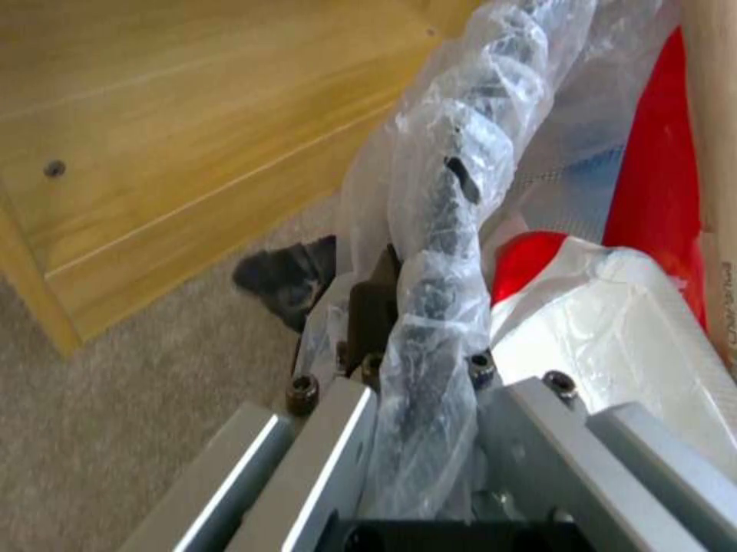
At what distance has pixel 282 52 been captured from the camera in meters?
0.44

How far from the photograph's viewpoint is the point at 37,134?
0.30m

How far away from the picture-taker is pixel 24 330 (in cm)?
32.4

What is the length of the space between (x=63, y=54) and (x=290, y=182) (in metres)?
0.22

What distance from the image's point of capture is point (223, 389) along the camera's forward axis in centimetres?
35.1

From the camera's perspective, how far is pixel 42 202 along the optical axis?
0.919ft

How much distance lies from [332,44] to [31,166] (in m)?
0.33

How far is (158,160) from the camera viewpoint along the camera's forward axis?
32.7 centimetres

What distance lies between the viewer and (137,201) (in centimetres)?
30.5

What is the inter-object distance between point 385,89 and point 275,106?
5.97 inches

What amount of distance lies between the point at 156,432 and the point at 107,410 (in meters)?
0.04

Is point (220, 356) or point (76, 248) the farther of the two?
point (220, 356)

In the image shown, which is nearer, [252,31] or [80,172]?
[80,172]

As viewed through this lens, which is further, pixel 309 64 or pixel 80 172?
pixel 309 64

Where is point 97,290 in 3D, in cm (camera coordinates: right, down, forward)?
(-22.0, 0.7, 30.4)

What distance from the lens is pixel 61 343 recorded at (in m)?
0.31

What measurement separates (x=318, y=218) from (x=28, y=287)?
0.27 metres

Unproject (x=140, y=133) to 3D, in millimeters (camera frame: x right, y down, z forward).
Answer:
(-202, -97, 332)

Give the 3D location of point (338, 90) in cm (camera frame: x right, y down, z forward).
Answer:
(-3.3, -16.6, 44.1)

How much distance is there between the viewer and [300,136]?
393 millimetres

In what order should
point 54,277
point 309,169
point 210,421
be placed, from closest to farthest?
point 54,277 < point 210,421 < point 309,169

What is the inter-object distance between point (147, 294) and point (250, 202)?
11.6cm

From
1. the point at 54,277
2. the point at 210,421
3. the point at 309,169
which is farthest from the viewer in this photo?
the point at 309,169
